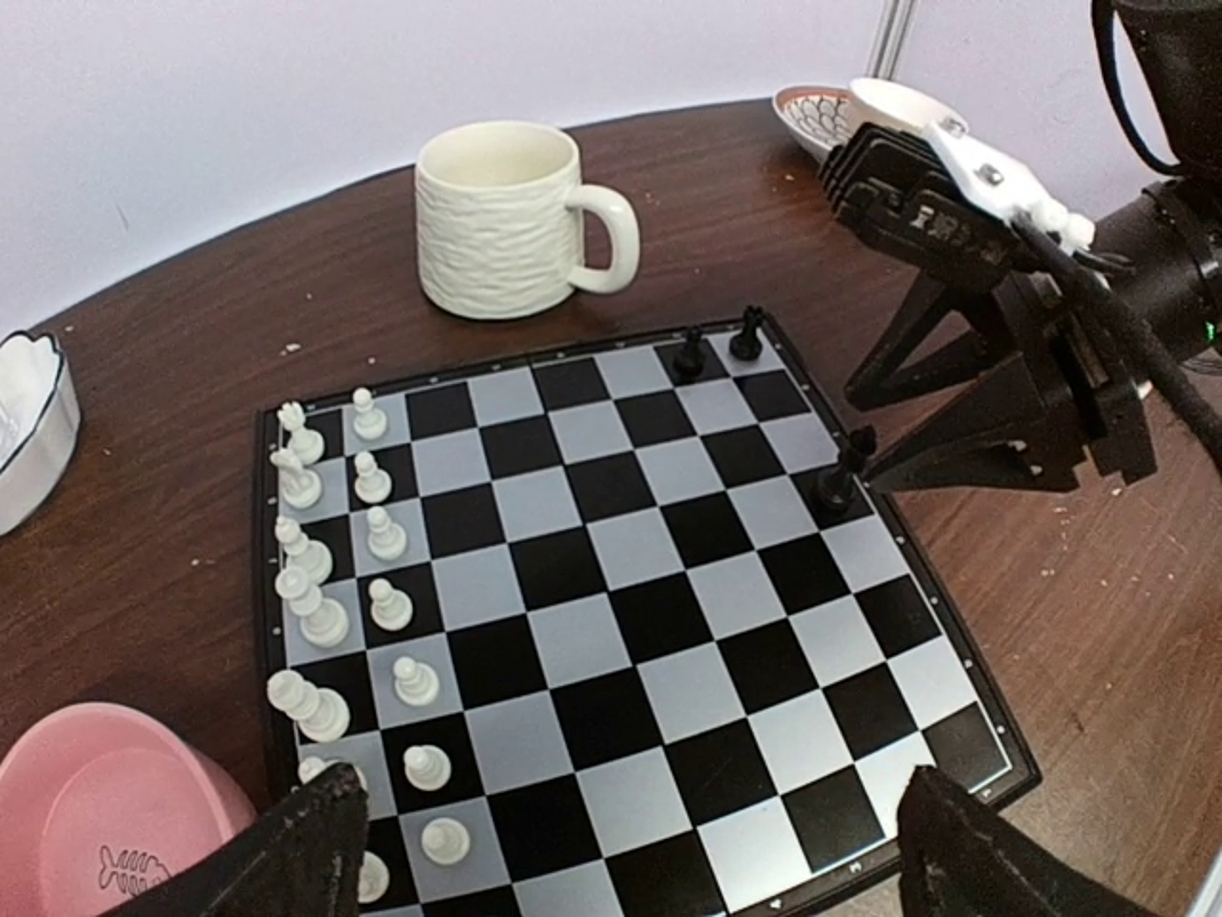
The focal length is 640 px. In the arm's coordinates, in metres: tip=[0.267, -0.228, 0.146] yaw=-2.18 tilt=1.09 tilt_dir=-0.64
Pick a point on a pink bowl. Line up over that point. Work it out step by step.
Pink bowl: at (111, 803)
Spot straight below the gripper: (606, 860)
Error right in the picture ≈ -0.196 m
Error up in the picture ≈ -0.012 m, after correcting for the viewing angle (in raw pixels, the point is above the landing spot)
Picture right, in the arm's axes = (cos(yaw), sin(yaw)) = (cos(-2.18), sin(-2.18)) = (-0.572, -0.820)
Picture up, in the arm's axes = (-sin(yaw), cos(yaw)) = (0.820, -0.572)
Move = error right * picture right + error up * picture up = -0.196 * (-0.572, -0.820) + (-0.012) * (0.820, -0.572) = (0.102, 0.168) m
Target = tip + move = (0.267, -0.228) + (0.102, 0.168) = (0.369, -0.060) m
Distance to move = sqrt(0.102^2 + 0.168^2) = 0.197 m
Lined up before moving (within 0.02 m)? 0.197 >= 0.02, so no
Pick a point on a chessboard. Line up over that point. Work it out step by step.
Chessboard: at (697, 673)
Spot straight below the gripper: (606, 860)
Error right in the picture ≈ 0.032 m
Error up in the picture ≈ 0.068 m
Picture right, in the arm's axes = (cos(yaw), sin(yaw)) = (cos(-2.18), sin(-2.18)) = (-0.572, -0.820)
Picture up, in the arm's axes = (-sin(yaw), cos(yaw)) = (0.820, -0.572)
Move = error right * picture right + error up * picture up = 0.032 * (-0.572, -0.820) + 0.068 * (0.820, -0.572) = (0.037, -0.065) m
Target = tip + move = (0.267, -0.228) + (0.037, -0.065) = (0.304, -0.293) m
Distance to move = sqrt(0.037^2 + (-0.065)^2) = 0.075 m
Lined up before moving (within 0.02 m)? 0.075 >= 0.02, so no
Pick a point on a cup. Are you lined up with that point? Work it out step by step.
Cup: at (503, 199)
Spot straight below the gripper: (606, 860)
Error right in the picture ≈ -0.063 m
Error up in the picture ≈ 0.273 m
Picture right, in the arm's axes = (cos(yaw), sin(yaw)) = (cos(-2.18), sin(-2.18)) = (-0.572, -0.820)
Picture up, in the arm's axes = (-sin(yaw), cos(yaw)) = (0.820, -0.572)
Move = error right * picture right + error up * picture up = -0.063 * (-0.572, -0.820) + 0.273 * (0.820, -0.572) = (0.260, -0.104) m
Target = tip + move = (0.267, -0.228) + (0.260, -0.104) = (0.527, -0.332) m
Distance to move = sqrt(0.260^2 + (-0.104)^2) = 0.280 m
Lined up (within 0.02 m)? 0.280 >= 0.02, so no
